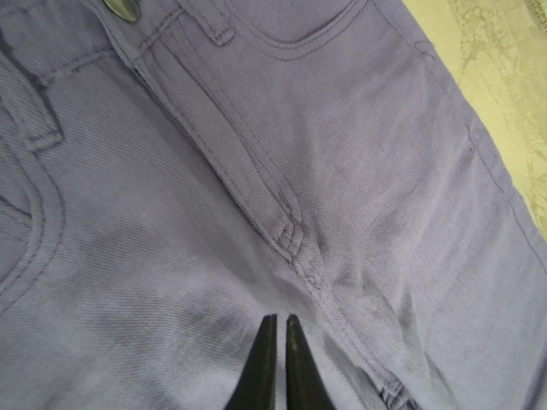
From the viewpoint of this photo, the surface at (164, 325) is 124 mm away.
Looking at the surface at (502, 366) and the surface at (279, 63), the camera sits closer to the surface at (279, 63).
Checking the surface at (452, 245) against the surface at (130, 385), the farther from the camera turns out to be the surface at (452, 245).
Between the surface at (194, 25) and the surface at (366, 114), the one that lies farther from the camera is the surface at (366, 114).
